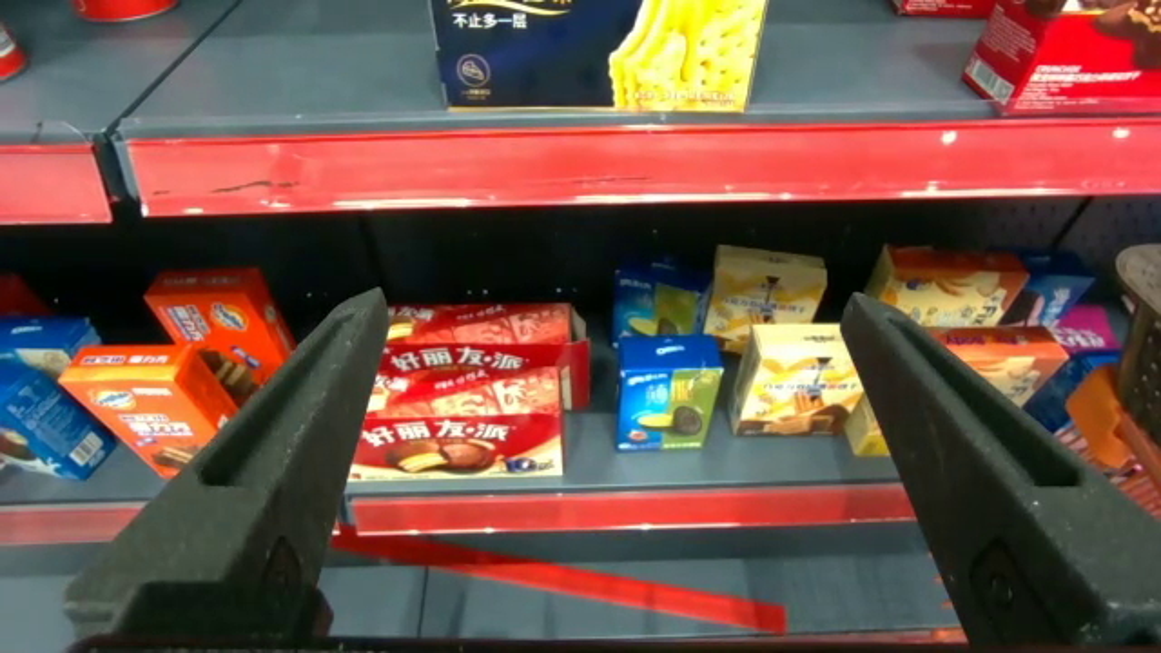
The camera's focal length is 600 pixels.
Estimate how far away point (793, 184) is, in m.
0.337
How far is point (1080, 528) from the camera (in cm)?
7.1
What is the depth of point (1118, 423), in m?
0.355
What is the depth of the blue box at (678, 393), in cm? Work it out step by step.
Physical size ≈ 9.7 cm
Edges: (621, 393), (717, 393)
Apparent size = 717 − 621 = 96 px
Distance = focal length × physical size / apparent size = 600 × 9.7 / 96 = 60.6 cm
